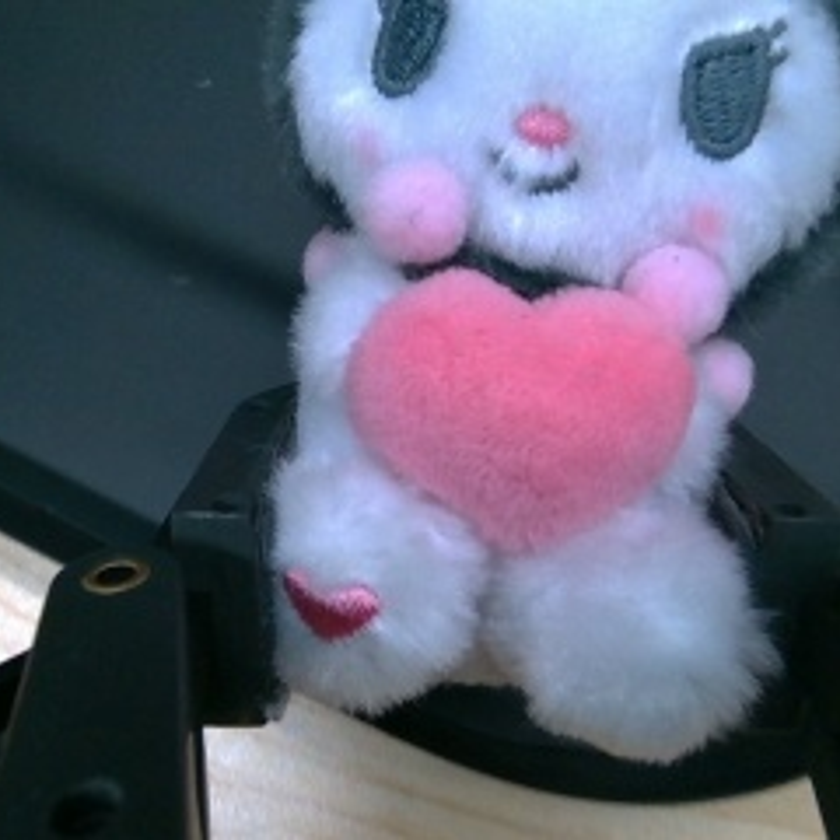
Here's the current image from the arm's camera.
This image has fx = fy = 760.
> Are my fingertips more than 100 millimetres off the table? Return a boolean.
false
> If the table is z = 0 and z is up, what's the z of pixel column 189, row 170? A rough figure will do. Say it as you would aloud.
zero millimetres
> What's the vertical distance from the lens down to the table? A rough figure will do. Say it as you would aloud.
one hundred fifty-nine millimetres
